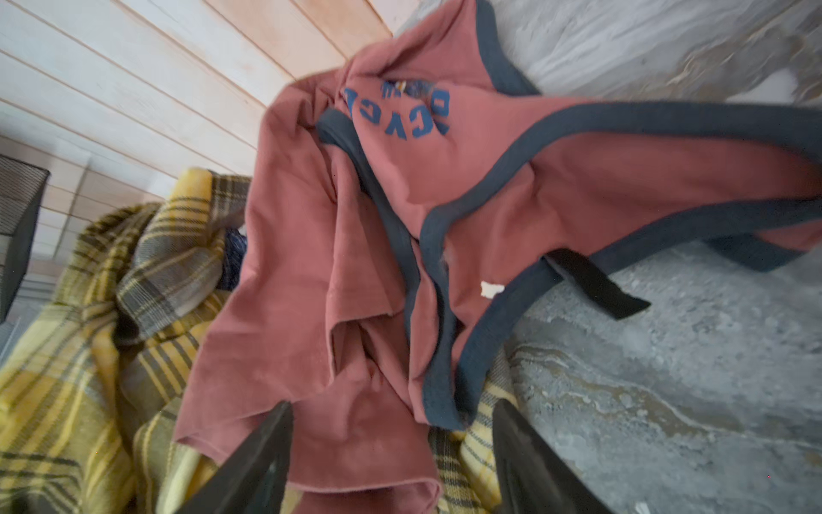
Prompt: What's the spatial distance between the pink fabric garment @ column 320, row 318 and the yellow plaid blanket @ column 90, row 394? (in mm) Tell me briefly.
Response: Around 129 millimeters, point to point.

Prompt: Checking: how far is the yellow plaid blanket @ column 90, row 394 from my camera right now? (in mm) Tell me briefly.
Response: Depth: 159 millimeters.

